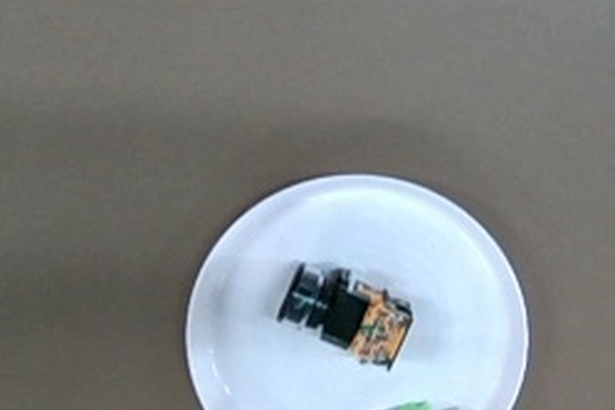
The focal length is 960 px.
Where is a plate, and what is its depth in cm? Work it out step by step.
Location: (275, 389)
Endpoints: (186, 338), (527, 338)
Apparent size = 527 − 186 = 341 px
Actual size ≈ 18.5 cm
Depth = focal length × actual size / apparent size = 960 × 18.5 / 341 = 52.1 cm
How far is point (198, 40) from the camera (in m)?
0.499
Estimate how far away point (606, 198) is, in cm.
52.4
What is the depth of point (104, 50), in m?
0.498
